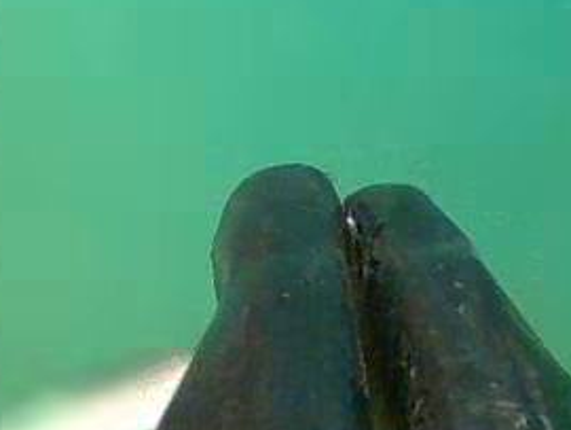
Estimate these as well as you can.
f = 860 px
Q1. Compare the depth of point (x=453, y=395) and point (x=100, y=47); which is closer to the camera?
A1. point (x=453, y=395)

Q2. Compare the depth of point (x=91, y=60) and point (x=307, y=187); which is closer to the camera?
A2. point (x=307, y=187)

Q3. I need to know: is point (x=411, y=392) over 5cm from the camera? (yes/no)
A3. yes

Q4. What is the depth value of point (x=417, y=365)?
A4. 6.8cm

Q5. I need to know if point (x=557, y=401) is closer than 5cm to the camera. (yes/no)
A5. no

